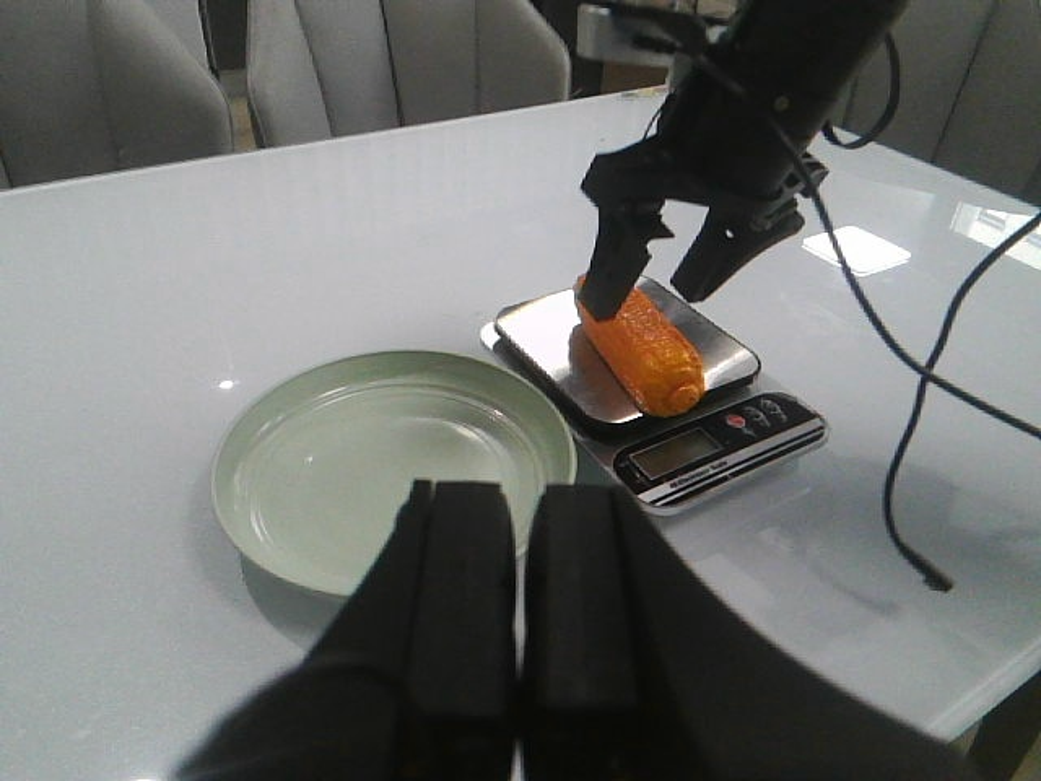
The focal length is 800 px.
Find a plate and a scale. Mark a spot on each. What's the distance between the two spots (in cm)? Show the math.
Plate: at (316, 467), depth ≈ 46.0 cm
Scale: at (742, 430), depth ≈ 48.0 cm
Offset in the image plane ≈ 25.2 cm
Depth offset = 48.0 - 46.0 = 2.0 cm
Straight-line distance = sqrt(offset in the image plane^2 + depth offset^2) = sqrt(25.2^2 + 2.0^2) = 25.3 cm
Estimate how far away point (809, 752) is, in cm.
6.0
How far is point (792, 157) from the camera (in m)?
0.36
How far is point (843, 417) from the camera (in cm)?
53.3
